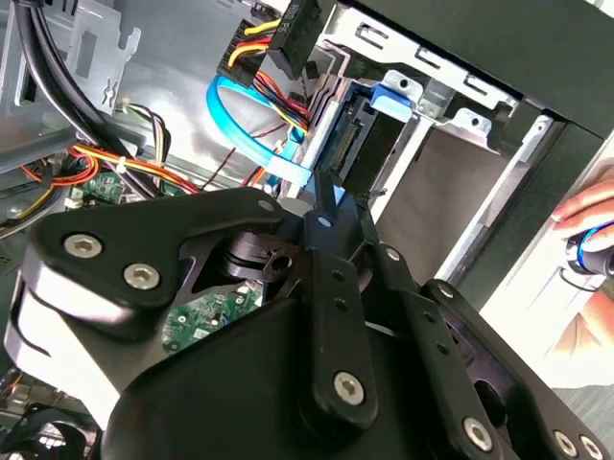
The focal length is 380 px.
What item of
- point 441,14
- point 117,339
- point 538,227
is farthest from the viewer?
point 538,227

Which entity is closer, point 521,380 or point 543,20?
point 521,380

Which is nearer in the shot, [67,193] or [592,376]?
[67,193]

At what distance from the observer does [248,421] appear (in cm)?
5.9

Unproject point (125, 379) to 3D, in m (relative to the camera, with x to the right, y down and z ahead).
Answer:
(-0.031, 0.026, 0.064)

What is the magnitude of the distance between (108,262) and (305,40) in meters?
0.095

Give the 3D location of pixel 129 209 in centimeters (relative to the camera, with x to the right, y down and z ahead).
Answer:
(-3.9, -0.4, 8.5)

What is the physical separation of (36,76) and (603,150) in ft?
1.392

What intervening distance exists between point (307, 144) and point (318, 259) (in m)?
0.104

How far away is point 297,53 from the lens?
0.406ft

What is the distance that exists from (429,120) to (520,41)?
1.66 inches

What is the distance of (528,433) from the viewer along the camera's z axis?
0.264 feet

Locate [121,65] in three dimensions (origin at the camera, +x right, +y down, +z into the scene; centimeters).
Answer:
(-11.5, -10.1, 23.5)

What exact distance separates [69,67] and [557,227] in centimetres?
41.7

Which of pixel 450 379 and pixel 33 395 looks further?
pixel 33 395

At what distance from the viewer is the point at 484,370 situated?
9.9 centimetres

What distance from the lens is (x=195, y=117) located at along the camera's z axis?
0.308 meters

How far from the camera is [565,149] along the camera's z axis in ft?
0.500

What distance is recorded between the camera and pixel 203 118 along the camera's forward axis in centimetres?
30.9

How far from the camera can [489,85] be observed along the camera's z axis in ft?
0.478

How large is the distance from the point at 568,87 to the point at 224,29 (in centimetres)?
23.4

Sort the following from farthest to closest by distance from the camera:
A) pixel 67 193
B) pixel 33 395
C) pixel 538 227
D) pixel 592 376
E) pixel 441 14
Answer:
pixel 592 376 > pixel 33 395 > pixel 67 193 > pixel 538 227 > pixel 441 14

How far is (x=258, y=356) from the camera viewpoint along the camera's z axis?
71 millimetres
